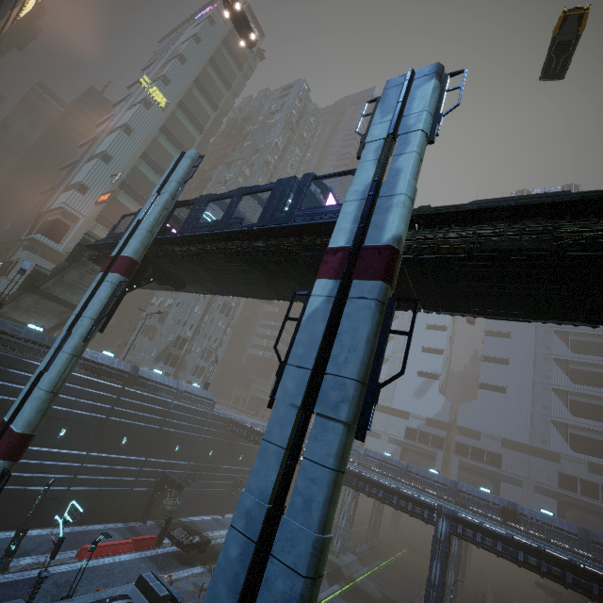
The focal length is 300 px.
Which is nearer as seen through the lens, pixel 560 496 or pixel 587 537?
pixel 587 537

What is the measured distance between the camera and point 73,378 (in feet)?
84.1

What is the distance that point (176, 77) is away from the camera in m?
51.7

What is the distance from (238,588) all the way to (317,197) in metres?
14.8

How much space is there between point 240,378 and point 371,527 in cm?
3966

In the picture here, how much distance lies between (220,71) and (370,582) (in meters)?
84.1

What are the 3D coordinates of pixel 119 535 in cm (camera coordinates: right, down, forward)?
(-1666, 2139, 2755)

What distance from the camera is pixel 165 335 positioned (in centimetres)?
4997

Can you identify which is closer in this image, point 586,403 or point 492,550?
point 492,550

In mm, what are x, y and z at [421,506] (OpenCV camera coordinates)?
(10577, 18044, 26547)

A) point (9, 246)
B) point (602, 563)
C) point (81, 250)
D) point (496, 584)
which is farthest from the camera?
point (496, 584)

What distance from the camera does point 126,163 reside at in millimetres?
45812

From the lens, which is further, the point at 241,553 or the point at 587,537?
the point at 587,537

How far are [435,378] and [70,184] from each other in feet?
252

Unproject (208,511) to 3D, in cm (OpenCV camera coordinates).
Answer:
(-1200, 2710, 3897)

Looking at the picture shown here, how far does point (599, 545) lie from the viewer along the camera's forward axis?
29.8m

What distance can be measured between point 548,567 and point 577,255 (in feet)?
87.0

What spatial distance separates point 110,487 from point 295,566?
3227 cm

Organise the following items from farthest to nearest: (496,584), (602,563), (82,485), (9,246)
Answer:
(496,584) > (9,246) > (602,563) > (82,485)

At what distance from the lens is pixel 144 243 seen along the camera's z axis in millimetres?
16500

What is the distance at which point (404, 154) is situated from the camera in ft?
30.7

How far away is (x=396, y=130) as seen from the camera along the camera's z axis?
9.96 m

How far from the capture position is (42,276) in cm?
2625
